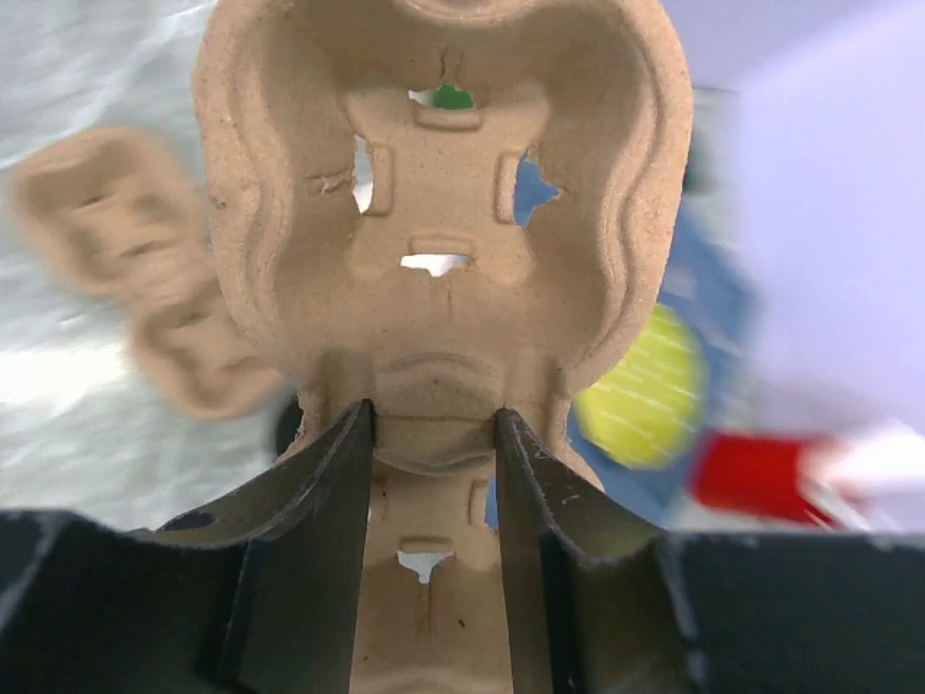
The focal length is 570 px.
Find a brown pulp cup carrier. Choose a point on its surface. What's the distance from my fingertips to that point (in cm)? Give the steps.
Where the fingertips would meet: at (438, 418), depth ≈ 14.9 cm
Brown pulp cup carrier: at (104, 203), depth ≈ 40.5 cm
Forward = object depth - fingertip depth = 40.5 - 14.9 = 25.6 cm
Right of the fingertips ≈ -25.1 cm
Down from the fingertips ≈ -12.4 cm
Straight-line distance = √(forward² + right² + down²) = √(25.6² + (-25.1)² + (-12.4)²) = 37.9 cm
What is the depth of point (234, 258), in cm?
12.7
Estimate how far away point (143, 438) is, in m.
0.431
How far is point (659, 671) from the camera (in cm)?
3.9
